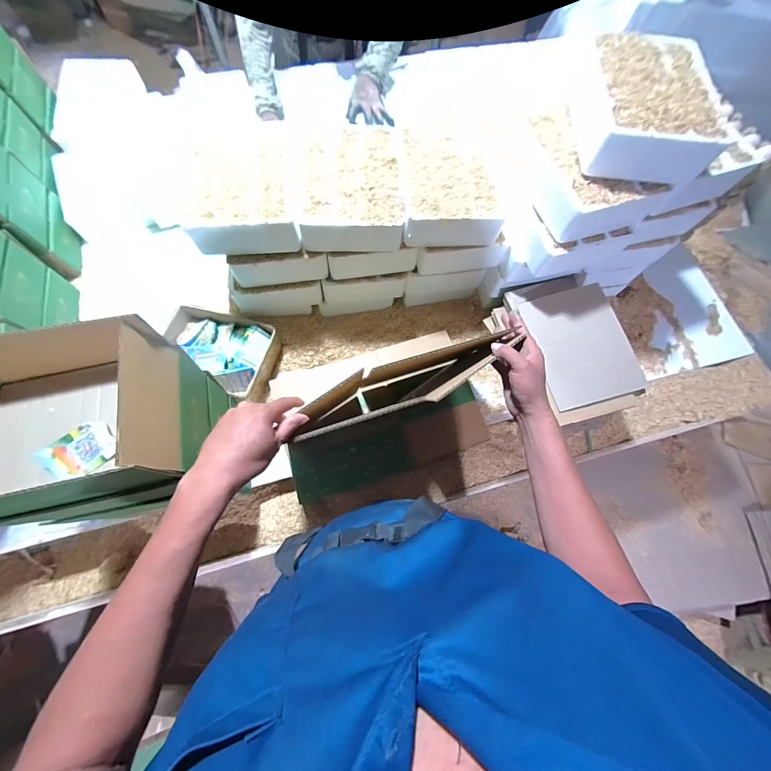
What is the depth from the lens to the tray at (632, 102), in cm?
53.1
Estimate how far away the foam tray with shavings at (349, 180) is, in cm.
63.9
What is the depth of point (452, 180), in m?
0.607
